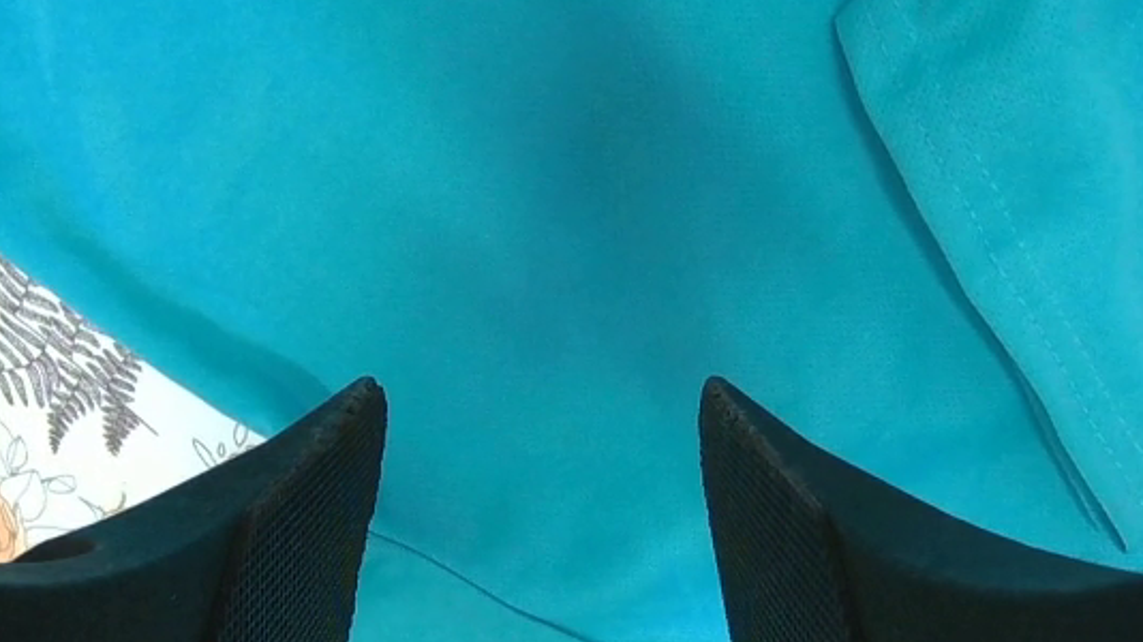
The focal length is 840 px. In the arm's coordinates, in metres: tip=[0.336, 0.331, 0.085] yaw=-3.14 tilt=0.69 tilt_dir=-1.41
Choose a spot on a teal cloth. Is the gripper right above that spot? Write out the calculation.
Teal cloth: pixel (538, 97)
Going straight down, the gripper lands at: (576, 317)
Gap right in the picture ≈ -0.010 m
Gap up in the picture ≈ 0.055 m
Picture right, in the arm's axes = (cos(yaw), sin(yaw)) = (cos(-3.14), sin(-3.14)) = (-1.000, -0.002)
Picture up, in the arm's axes = (-sin(yaw), cos(yaw)) = (0.002, -1.000)
Move = gap right · picture right + gap up · picture up = -0.010 · (-1.000, -0.002) + 0.055 · (0.002, -1.000) = (0.010, -0.055) m
Goal = tip + move = (0.336, 0.331) + (0.010, -0.055) = (0.346, 0.276) m
Distance to move = √(0.010² + (-0.055)²) = 0.056 m
Lined up (within 0.02 m)? 0.056 ≥ 0.02, so no
